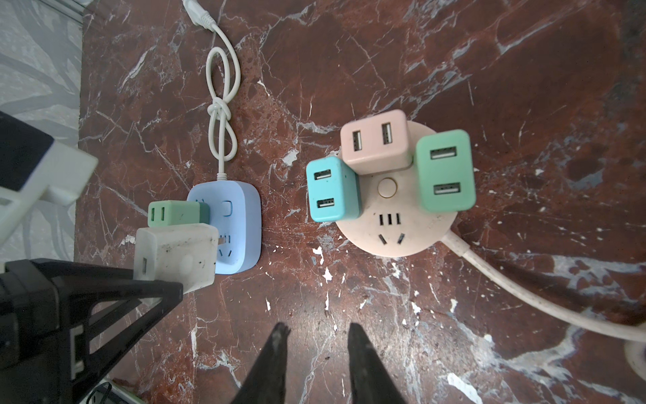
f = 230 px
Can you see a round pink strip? yes
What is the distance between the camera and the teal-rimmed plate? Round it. This image doesn't seem to have a teal-rimmed plate in it.
